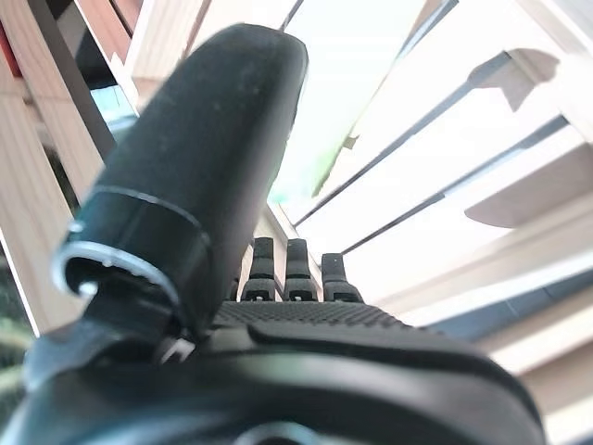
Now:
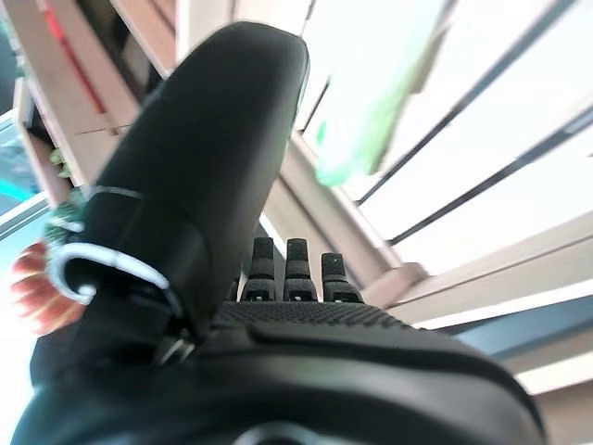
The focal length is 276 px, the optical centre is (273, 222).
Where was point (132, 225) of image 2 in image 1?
on the gripper
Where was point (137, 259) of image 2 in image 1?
on the gripper
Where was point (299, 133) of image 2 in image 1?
hidden
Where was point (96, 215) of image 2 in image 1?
on the gripper
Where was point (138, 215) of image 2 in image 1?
on the gripper
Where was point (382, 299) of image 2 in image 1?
hidden
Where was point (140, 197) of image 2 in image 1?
on the gripper
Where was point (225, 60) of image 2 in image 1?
on the gripper
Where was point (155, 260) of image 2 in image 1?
on the gripper
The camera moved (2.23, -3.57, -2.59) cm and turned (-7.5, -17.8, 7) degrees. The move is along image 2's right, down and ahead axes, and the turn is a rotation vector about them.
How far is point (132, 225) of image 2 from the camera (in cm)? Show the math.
In image 1: it moves with the camera, so can't triangulate
Depth ≈ 5.3 cm
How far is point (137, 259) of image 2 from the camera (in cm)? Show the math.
In image 1: it moves with the camera, so can't triangulate
Depth ≈ 5.0 cm
